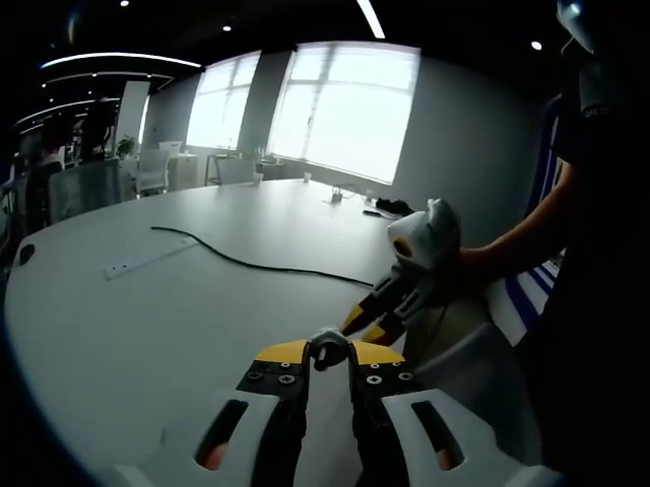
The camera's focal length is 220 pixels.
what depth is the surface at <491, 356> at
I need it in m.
0.19
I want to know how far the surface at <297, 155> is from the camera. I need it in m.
2.83
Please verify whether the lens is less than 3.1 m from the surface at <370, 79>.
Yes.
